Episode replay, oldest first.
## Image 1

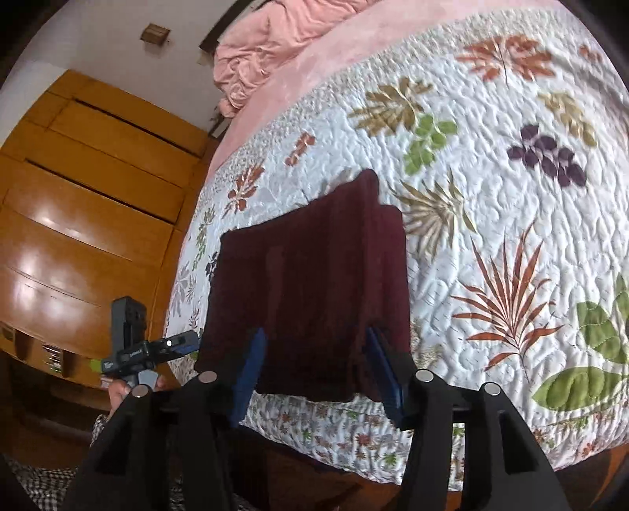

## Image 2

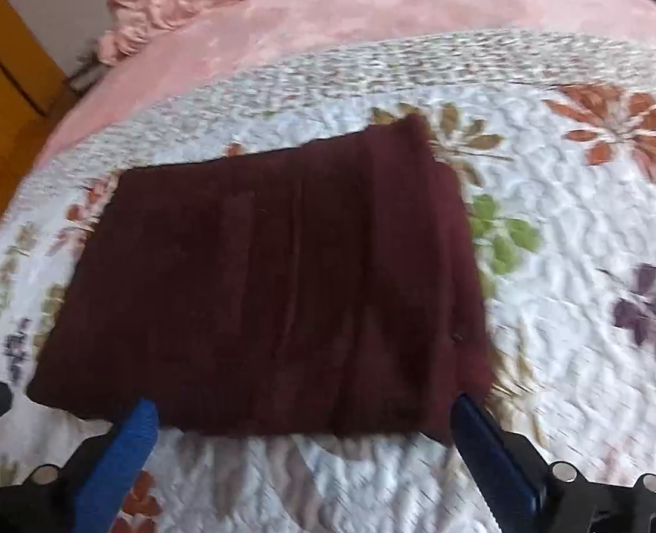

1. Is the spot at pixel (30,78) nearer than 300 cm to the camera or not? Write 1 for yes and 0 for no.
1
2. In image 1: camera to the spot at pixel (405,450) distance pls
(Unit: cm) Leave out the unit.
14
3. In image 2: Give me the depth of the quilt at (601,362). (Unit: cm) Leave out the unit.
17
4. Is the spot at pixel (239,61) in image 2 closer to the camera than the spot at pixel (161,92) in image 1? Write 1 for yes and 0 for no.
1
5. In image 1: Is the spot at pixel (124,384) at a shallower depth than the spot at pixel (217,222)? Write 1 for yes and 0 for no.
1
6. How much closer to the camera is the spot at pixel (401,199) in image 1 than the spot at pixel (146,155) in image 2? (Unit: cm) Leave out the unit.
20
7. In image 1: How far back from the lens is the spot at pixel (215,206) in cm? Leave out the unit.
67
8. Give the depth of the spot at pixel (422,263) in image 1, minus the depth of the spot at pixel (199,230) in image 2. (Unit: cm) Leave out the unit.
-3
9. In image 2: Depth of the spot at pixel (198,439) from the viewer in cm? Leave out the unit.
21
